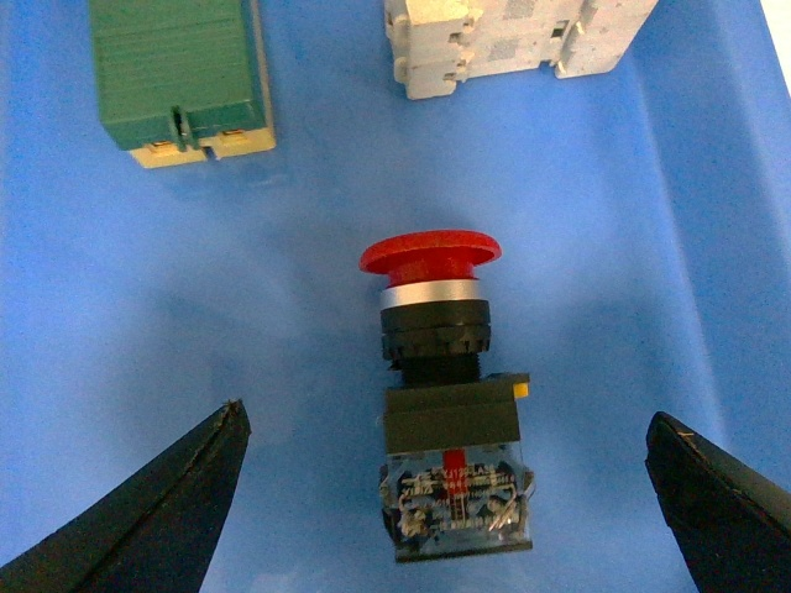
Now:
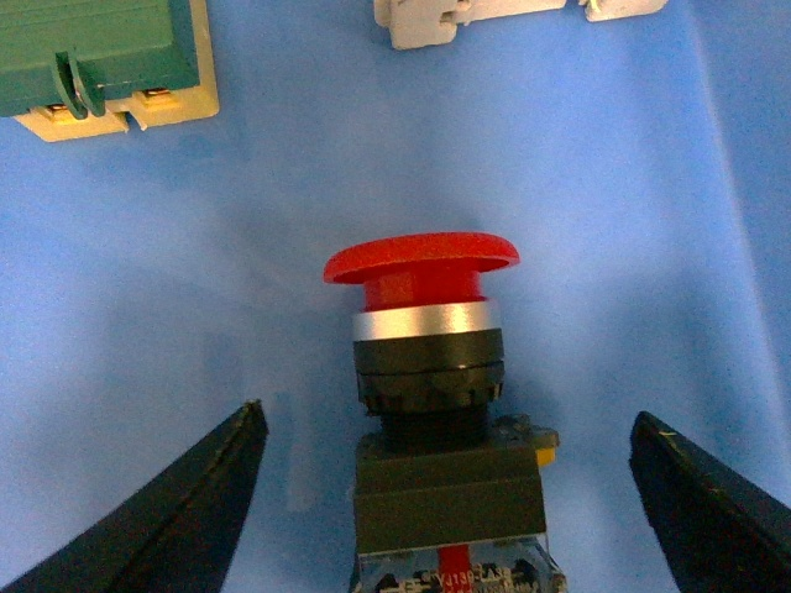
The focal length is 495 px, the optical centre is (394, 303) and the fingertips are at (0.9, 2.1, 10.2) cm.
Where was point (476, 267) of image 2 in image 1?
[469, 256]
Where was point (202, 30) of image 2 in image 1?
[265, 86]
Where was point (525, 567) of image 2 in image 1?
[505, 467]
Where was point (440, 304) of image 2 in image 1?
[444, 280]
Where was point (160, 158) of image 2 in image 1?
[227, 180]
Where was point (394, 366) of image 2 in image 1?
[411, 324]
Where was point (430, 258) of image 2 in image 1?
[437, 247]
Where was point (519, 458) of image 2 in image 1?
[500, 389]
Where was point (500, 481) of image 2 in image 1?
[487, 405]
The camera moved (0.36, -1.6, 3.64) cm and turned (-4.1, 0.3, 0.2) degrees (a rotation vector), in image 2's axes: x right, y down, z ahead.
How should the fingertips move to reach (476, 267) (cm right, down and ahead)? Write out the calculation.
Same point in image 1: (469, 256)
Lens distortion: small
Without the rotation = (469, 256) rotated by (4.1, -0.3, -0.2) degrees = (467, 220)
Parallax in y = 220 - 267 = -47 px
Pixels from centre = 220 - 303 = -83 px
Depth = (focal length * move down - pixels from centre * move ahead) / parallax = (495 * (-1.6) - (-83) * 3.64) / (-47) = (-792 - (-302.12)) / (-47) = -489.88 / (-47) = 10.4 cm
Right of the camera = (x - centre x) * depth / focal length = (476 - 394) * 10.4 / 495 = 1.7 cm
Down from the camera = (y - centre y) * depth / focal length = (267 - 303) * 10.4 / 495 = -0.8 cm
Offset = (right, down, depth) - fingertips = (1.7, -0.8, 10.4) - (0.9, 2.1, 10.2) = (0.8, -2.9, 0.2) cm
Between the fingers? no
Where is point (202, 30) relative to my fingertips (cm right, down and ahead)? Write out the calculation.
Same point in image 1: (265, 86)
Lens distortion: small
Without the rotation = (265, 86) rotated by (4.1, -0.3, -0.2) degrees = (257, 42)
Parallax in x = 257 - 202 = 55 px
Pixels from centre = 257 - 394 = -137 px
Depth = (focal length * move right - pixels from centre * move ahead) / parallax = (495 * 0.36 - (-137) * 3.64) / 55 = (178.2 - (-498.68)) / 55 = 676.88 / 55 = 12.3 cm
Right of the camera: about -4.9 cm
Down from the camera: about -6.9 cm
Offset = (right, down, depth) - fingertips = (-4.9, -6.9, 12.3) - (0.9, 2.1, 10.2) = (-5.8, -9.0, 2.1) cm
Between the fingers? no
